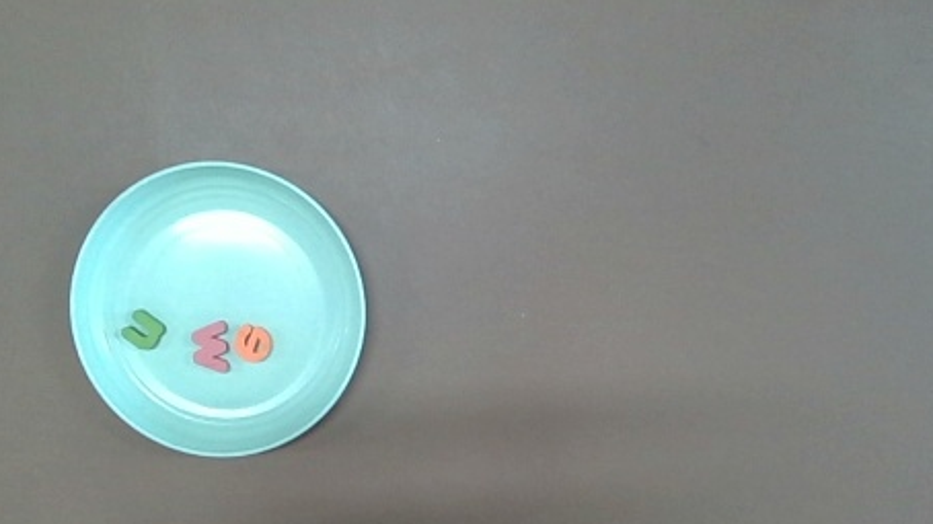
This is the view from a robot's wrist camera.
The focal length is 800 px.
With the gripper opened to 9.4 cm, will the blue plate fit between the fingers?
no

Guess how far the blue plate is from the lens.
~55.1 cm

